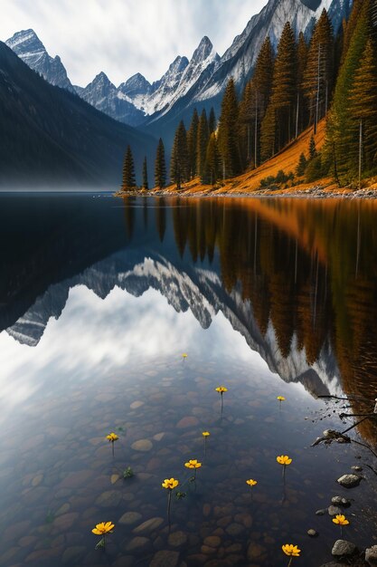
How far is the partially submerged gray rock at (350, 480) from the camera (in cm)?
457.8
